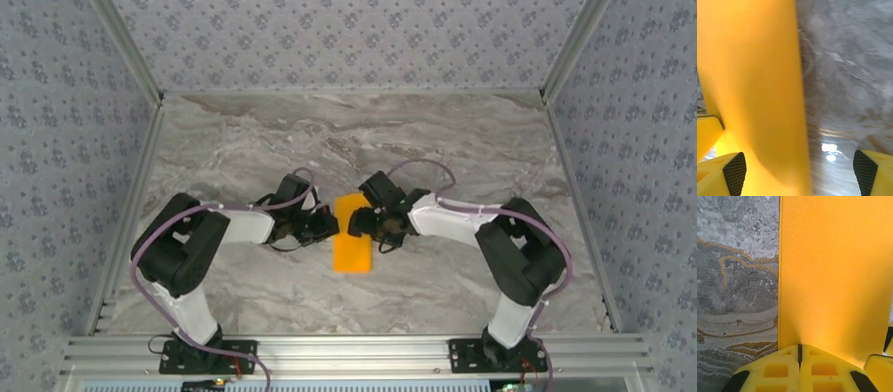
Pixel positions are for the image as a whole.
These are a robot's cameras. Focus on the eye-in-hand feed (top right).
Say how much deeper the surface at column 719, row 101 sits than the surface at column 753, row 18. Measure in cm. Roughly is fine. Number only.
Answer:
3
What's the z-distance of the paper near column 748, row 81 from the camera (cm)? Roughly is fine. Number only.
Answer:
11
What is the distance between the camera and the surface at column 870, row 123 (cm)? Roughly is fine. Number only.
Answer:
9
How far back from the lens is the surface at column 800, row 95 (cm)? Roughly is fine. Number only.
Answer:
10
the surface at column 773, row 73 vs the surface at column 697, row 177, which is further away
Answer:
surface at column 773, row 73
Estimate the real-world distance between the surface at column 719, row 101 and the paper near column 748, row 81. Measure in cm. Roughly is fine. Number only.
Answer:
3
